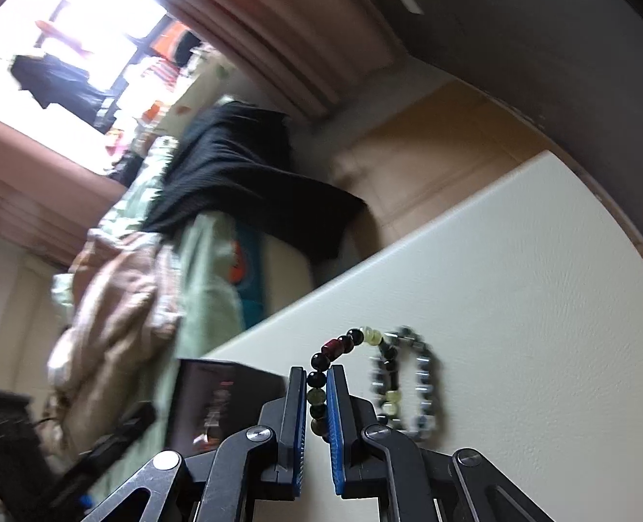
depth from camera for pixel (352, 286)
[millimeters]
250 mm, roughly.
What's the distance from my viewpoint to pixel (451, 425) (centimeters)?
The depth is 14.8 cm.
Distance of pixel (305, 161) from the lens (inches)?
52.3 in.
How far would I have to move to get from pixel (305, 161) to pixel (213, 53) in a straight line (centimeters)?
75.3 cm or so.
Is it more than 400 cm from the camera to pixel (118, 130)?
Nope
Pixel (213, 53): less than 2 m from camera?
Yep
